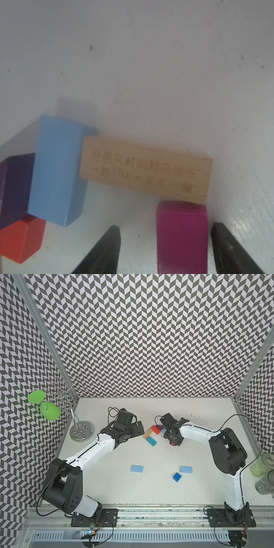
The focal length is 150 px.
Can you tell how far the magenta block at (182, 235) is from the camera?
3.0 inches.
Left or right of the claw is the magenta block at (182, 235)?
Right.
